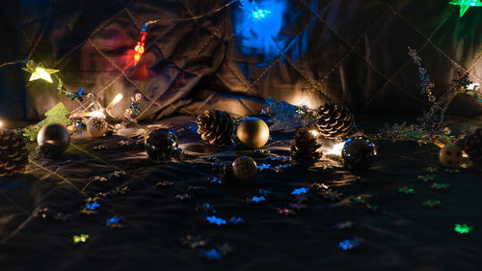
Say whether the dark ornament ball at [161, 146] sits closer to the lens than the yellow star ornament does. Write 1 for yes and 0 for no.
1
Looking at this photo, what's the depth of the pine cone at [305, 149] in centimetres?
Roughly 63.5 centimetres.
How much distance separates the camera from the gold ornament ball at [254, 132] in centimetres?
Roughly 69.7 centimetres.
